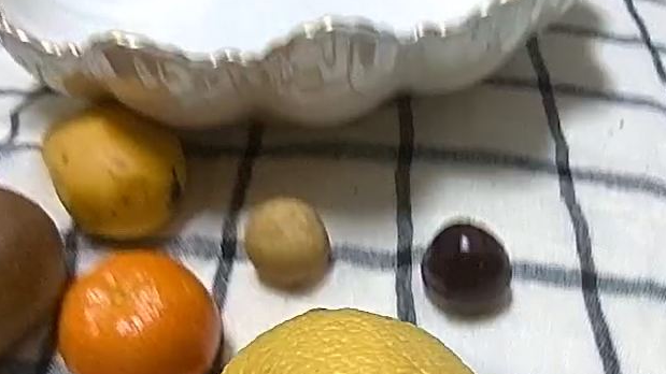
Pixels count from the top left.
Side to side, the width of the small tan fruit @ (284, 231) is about 2.5 cm.
